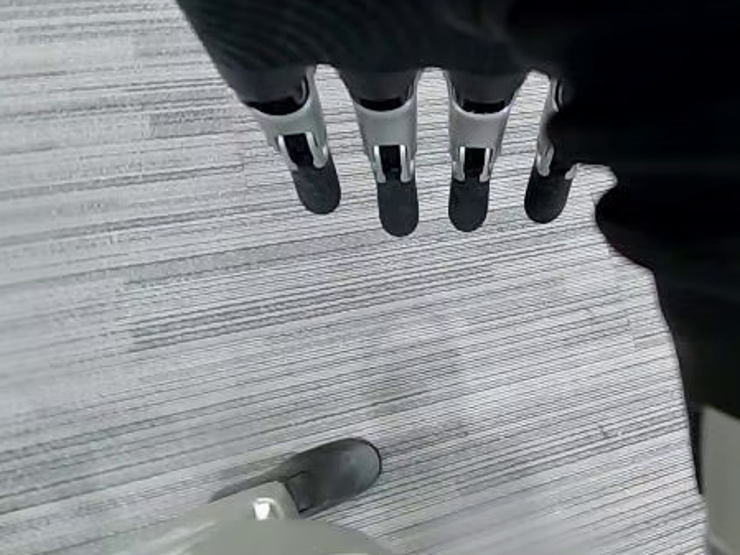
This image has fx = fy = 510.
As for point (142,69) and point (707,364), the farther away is point (142,69).
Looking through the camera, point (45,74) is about 611 millimeters away.
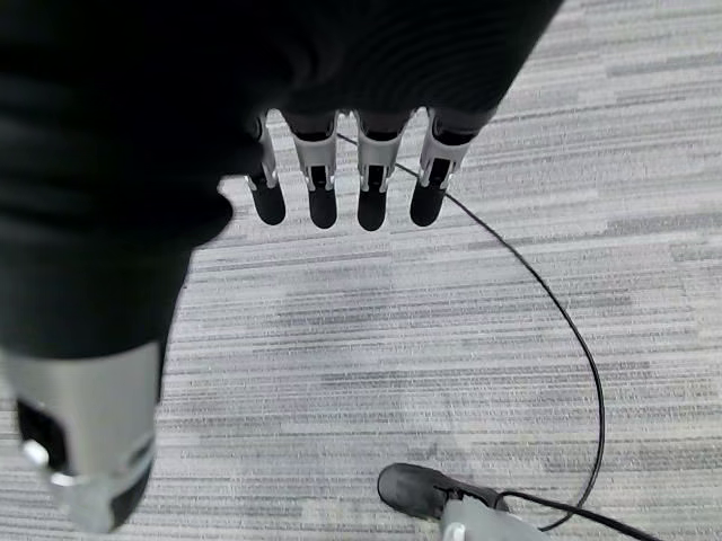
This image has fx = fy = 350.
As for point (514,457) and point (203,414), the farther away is point (203,414).
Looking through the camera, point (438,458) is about 569 millimeters away.
